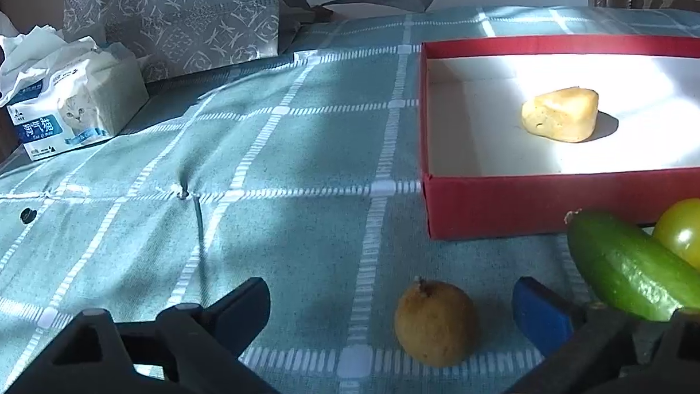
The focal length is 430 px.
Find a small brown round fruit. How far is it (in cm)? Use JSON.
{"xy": [434, 322], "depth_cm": 13.6}
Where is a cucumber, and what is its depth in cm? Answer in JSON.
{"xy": [638, 267], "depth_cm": 13.0}
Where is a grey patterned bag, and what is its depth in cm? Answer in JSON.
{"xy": [187, 12], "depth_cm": 40.3}
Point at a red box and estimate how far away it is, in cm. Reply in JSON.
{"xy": [539, 199], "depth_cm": 16.9}
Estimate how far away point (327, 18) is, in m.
0.54
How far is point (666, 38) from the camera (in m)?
0.30
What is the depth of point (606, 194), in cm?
16.5
